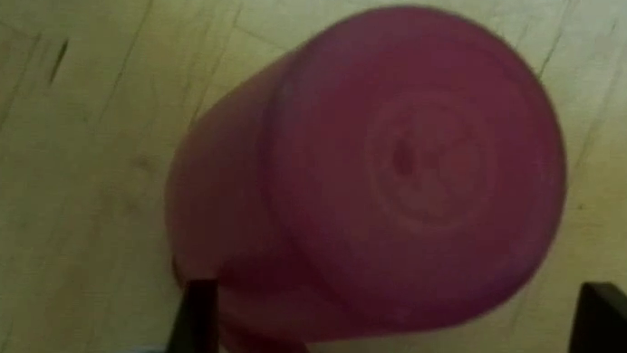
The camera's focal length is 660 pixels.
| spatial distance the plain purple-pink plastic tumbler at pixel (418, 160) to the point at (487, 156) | 13 mm |
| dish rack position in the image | not found |
